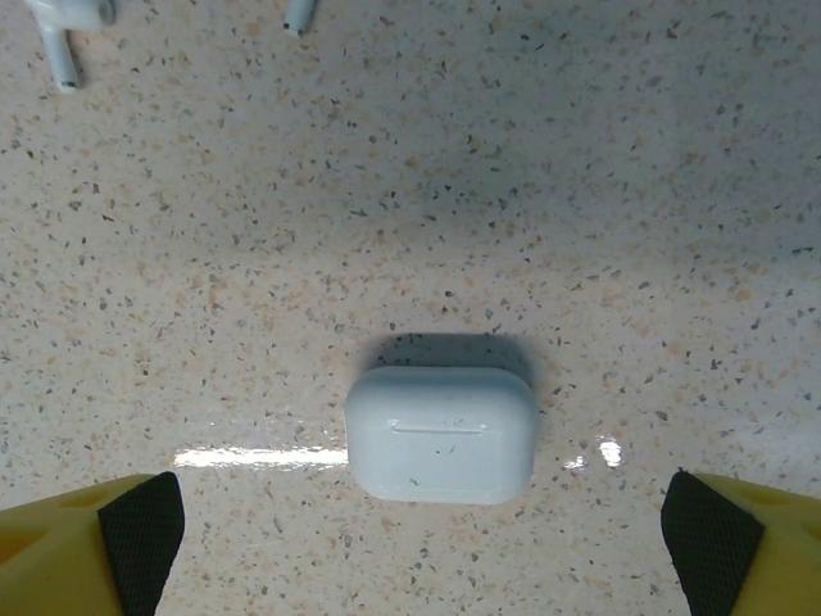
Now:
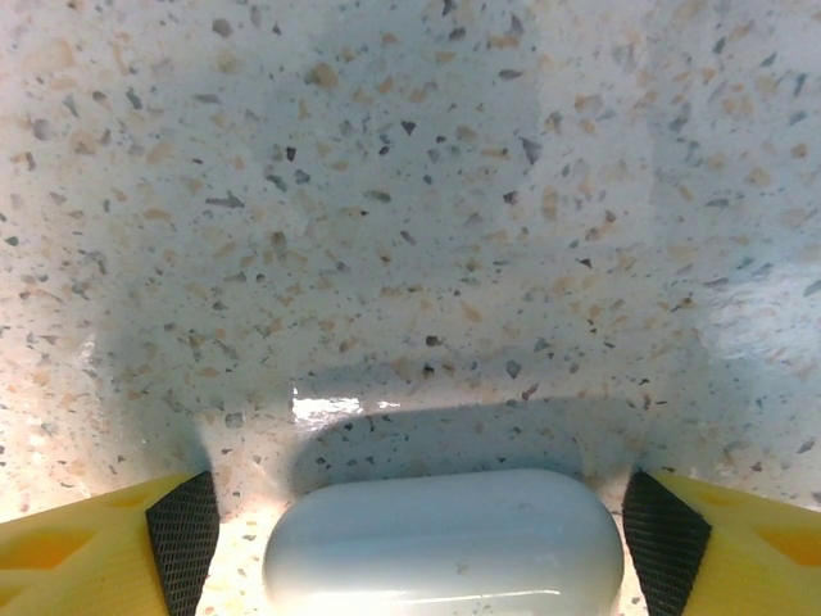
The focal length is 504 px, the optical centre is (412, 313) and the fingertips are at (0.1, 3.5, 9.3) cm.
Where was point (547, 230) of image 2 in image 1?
[508, 242]
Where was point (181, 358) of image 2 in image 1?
[319, 290]
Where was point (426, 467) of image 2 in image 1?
[437, 364]
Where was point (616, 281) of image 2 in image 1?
[542, 271]
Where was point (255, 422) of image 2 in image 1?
[350, 331]
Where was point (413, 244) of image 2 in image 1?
[444, 242]
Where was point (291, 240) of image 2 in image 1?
[386, 234]
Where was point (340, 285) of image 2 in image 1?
[406, 259]
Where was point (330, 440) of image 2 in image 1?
[388, 346]
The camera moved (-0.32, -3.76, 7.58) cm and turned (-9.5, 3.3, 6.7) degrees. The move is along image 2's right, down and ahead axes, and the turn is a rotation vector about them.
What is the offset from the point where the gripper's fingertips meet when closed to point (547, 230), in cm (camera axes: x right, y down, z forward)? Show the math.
In image 1: (508, 242)
Lens distortion: small
Corrected for the turn = (508, 242) rotated by (9.5, -3.3, -6.7) degrees = (467, 146)
Disparity in y = 146 − 230 = -84 px
Pixels from centre = 146 − 313 = -167 px
Depth = (focal length × move down − pixels from centre × move ahead) / disparity = (504 × (-3.76) − (-167) × 7.58) / (-84) = (-1895.04 − (-1265.86)) / (-84) = -629.18 / (-84) = 7.5 cm
Right of the camera = (x − centre x) × depth / focal length = (547 − 412) × 7.5 / 504 = 2.0 cm
Down from the camera = (y − centre y) × depth / focal length = (230 − 313) × 7.5 / 504 = -1.2 cm
From the fingertips = (right, down, depth) − fingertips = (2.0, -1.2, 7.5) − (0.1, 3.5, 9.3) = (1.9, -4.7, -1.8) cm
Between the fingers? no
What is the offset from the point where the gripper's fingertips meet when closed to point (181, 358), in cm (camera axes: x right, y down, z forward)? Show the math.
In image 1: (319, 290)
Lens distortion: small
Corrected for the turn = (319, 290) rotated by (9.5, -3.3, -6.7) degrees = (279, 217)
Disparity in y = 217 − 358 = -141 px
Pixels from centre = 217 − 313 = -96 px
Depth = (focal length × move down − pixels from centre × move ahead) / disparity = (504 × (-3.76) − (-96) × 7.58) / (-141) = (-1895.04 − (-727.68)) / (-141) = -1167.36 / (-141) = 8.3 cm
Right of the camera = (x − centre x) × depth / focal length = (181 − 412) × 8.3 / 504 = -3.8 cm
Down from the camera = (y − centre y) × depth / focal length = (358 − 313) × 8.3 / 504 = 0.7 cm
From the fingertips = (right, down, depth) − fingertips = (-3.8, 0.7, 8.3) − (0.1, 3.5, 9.3) = (-3.9, -2.8, -1.0) cm
Between the fingers? no
